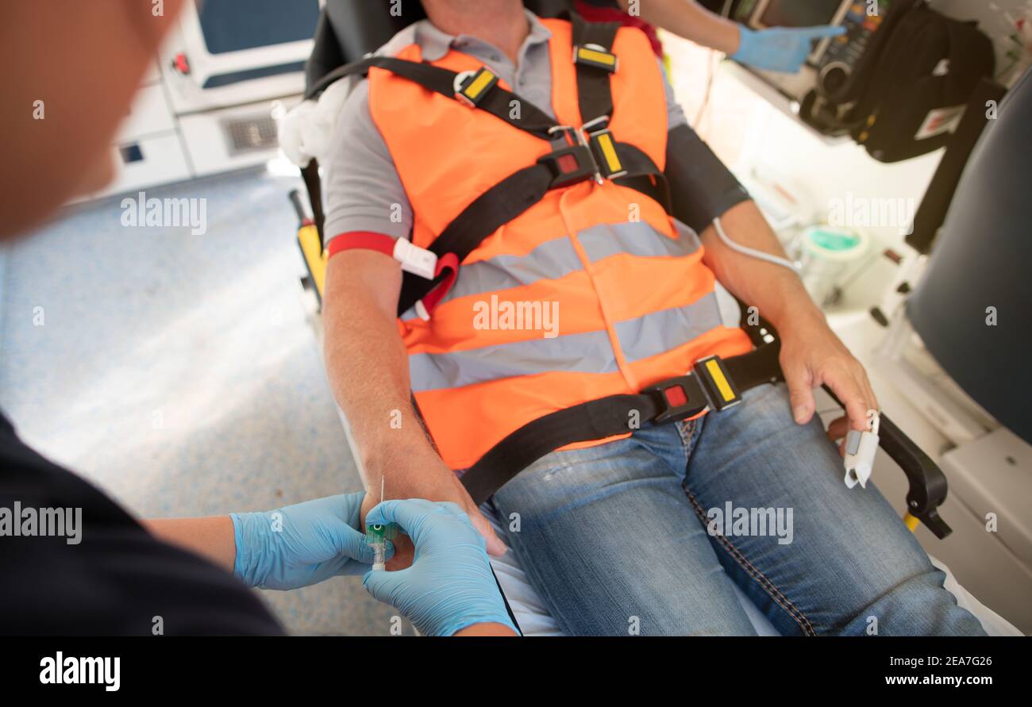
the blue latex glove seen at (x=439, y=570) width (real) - 10.4 cm
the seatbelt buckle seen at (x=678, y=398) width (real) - 4.0 cm
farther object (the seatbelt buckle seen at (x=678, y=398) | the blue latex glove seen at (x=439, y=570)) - the seatbelt buckle
